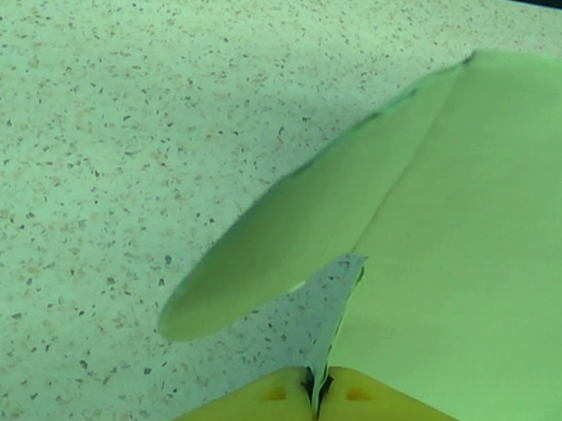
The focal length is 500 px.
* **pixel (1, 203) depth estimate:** 24.0 cm
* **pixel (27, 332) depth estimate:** 21.0 cm
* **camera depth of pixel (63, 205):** 24.4 cm
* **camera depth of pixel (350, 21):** 35.8 cm
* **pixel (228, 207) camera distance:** 25.7 cm
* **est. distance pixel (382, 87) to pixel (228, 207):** 14.1 cm
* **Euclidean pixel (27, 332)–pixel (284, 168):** 14.6 cm
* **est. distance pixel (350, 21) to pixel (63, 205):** 23.6 cm
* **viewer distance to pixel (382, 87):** 32.5 cm
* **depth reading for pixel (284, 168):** 27.6 cm
